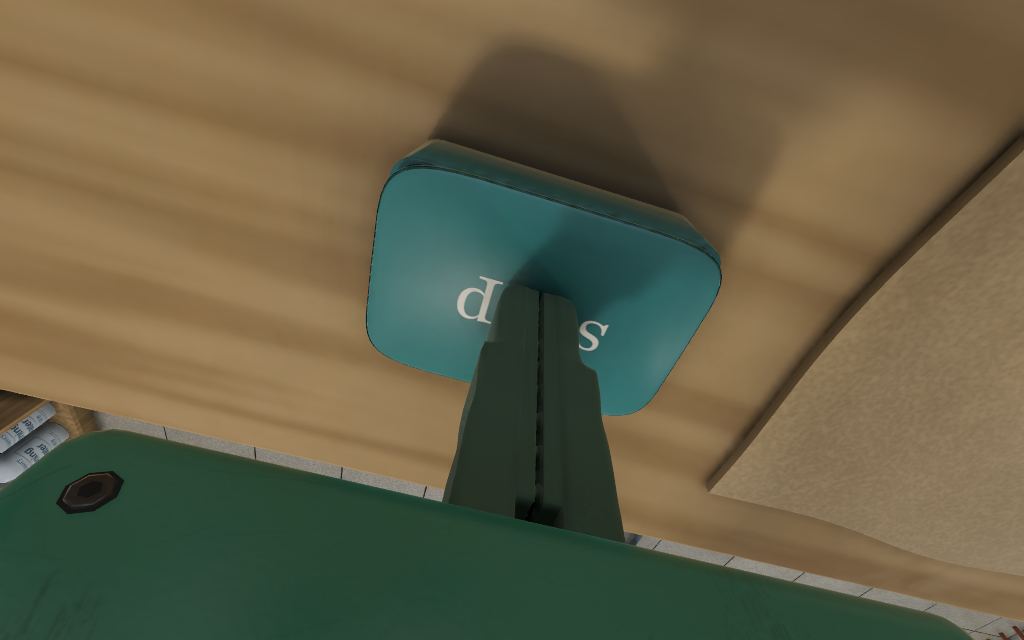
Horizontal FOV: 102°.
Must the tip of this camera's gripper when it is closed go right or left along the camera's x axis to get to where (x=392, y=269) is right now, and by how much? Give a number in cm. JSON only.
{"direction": "left", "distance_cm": 4.3}

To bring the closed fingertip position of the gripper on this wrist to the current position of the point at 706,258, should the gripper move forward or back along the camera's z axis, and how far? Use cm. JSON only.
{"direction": "back", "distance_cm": 3.0}

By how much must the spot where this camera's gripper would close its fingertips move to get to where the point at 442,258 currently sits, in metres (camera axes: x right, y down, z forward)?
(-0.027, -0.008, -0.025)

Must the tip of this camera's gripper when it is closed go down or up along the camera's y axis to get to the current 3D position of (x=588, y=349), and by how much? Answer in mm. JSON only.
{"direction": "down", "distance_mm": 19}

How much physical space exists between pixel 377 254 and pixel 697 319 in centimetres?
9.8

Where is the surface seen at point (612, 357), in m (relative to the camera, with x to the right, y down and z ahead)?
(0.033, 0.012, 0.136)

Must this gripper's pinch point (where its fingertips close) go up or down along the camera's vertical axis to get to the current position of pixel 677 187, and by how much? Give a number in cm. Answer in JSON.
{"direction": "up", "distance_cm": 3.6}

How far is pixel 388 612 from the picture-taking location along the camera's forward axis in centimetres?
3.7

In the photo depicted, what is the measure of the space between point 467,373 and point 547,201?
0.212ft

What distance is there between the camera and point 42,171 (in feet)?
0.509

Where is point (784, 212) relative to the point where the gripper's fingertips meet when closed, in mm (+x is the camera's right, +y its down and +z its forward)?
(89, -28, 1)

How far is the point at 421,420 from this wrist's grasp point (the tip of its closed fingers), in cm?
10.5

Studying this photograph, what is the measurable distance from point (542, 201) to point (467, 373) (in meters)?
0.064

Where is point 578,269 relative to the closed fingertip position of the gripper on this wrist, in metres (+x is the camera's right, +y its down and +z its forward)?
(0.012, -0.005, -0.026)

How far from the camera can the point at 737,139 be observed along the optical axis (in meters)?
0.135

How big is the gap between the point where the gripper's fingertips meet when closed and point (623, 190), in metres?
0.048

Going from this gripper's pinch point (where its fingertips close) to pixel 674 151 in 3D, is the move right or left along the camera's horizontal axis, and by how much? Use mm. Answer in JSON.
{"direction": "right", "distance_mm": 47}

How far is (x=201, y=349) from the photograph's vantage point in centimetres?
19.6

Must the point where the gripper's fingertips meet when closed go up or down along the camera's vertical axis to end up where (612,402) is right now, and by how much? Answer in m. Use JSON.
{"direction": "down", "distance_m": 0.039}

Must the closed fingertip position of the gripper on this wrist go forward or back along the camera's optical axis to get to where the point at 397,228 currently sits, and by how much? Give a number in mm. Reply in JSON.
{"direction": "back", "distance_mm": 29}
